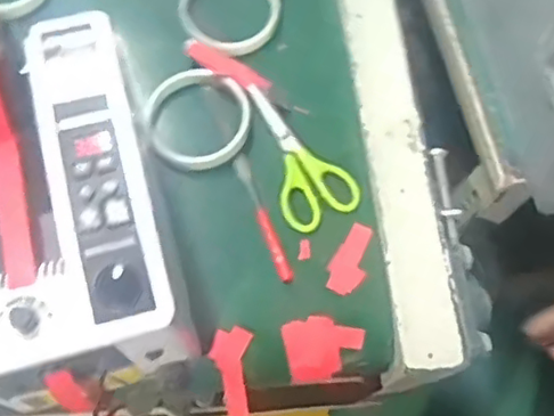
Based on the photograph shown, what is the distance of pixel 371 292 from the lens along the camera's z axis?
548 millimetres

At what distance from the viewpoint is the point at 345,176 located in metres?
0.569

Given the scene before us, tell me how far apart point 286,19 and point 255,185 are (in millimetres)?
156

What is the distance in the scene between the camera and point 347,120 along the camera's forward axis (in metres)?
0.588

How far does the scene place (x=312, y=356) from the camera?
532 mm

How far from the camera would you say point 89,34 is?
17.75 inches

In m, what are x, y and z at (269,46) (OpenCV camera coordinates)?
(-0.007, -0.139, 0.611)

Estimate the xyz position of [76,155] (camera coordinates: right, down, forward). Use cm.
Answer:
(-11.7, -3.1, 41.4)

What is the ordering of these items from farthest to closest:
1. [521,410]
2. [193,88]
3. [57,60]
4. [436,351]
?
[521,410], [193,88], [436,351], [57,60]

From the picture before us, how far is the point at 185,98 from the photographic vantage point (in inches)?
23.21

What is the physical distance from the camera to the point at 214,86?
0.589 meters

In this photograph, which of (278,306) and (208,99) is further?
(208,99)

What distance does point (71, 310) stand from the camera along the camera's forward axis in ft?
1.268

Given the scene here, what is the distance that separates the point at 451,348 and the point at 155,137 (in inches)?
10.85

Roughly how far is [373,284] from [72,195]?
24.9cm

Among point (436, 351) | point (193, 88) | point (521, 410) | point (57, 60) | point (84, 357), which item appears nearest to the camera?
point (84, 357)

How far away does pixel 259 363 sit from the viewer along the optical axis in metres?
0.542

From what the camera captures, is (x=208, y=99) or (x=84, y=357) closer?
(x=84, y=357)

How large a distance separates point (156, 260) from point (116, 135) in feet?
0.274

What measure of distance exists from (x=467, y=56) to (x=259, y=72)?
18.5 cm

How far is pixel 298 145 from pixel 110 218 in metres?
0.214

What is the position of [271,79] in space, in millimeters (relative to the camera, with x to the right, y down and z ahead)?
(-5, -108, 595)

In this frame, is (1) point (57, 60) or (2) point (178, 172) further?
(2) point (178, 172)
